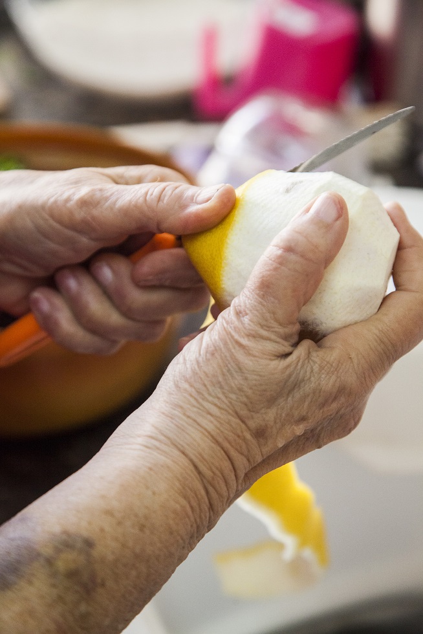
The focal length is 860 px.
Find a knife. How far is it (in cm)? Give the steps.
Pixel: (350, 140)
Edges: (288, 170), (414, 107)
Apparent size = sqrt((414 - 288)**2 + (170 - 107)**2) = 141 px
True size ~ 6.0 cm
Distance from the camera = focal length * true size / apparent size = 860 * 6.0 / 141 = 36.6 cm
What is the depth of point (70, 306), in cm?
45.6
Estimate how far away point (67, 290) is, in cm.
45.4
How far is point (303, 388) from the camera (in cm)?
34.0
